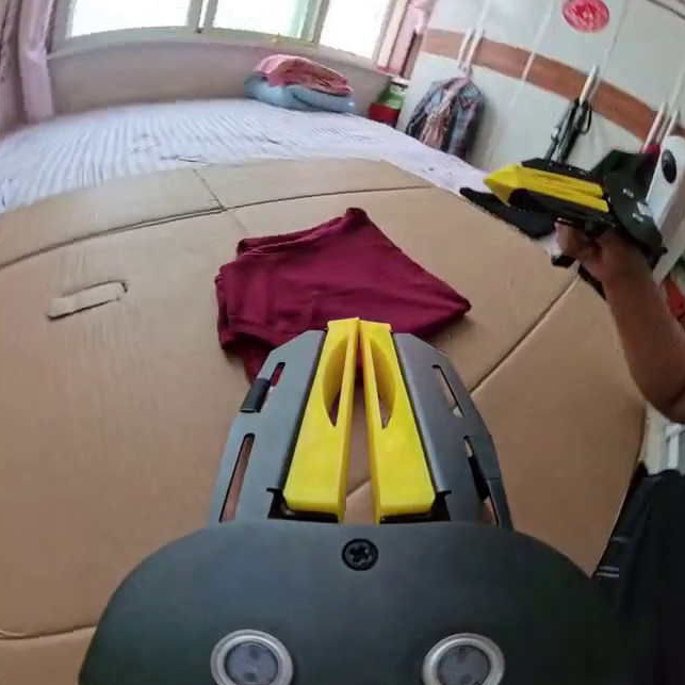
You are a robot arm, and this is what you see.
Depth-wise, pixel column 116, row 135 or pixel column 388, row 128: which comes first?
pixel column 116, row 135

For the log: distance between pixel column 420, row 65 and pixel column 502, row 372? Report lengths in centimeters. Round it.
334

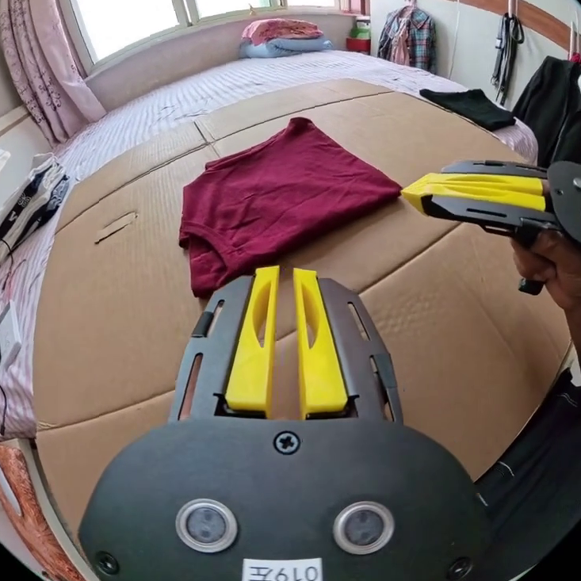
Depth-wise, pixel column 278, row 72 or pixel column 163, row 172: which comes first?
pixel column 163, row 172

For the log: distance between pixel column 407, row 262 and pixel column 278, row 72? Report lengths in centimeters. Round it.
145

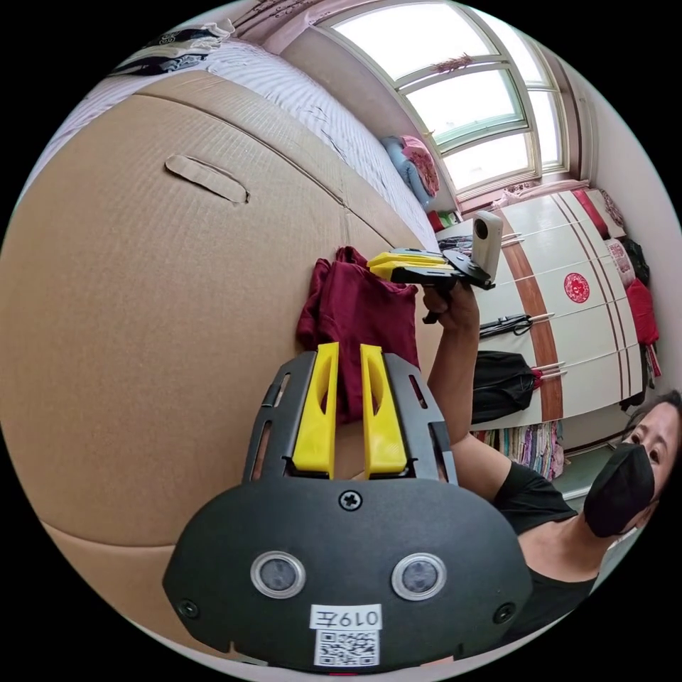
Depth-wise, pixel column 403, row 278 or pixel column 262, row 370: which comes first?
pixel column 262, row 370

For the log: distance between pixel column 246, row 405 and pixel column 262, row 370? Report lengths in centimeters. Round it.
4

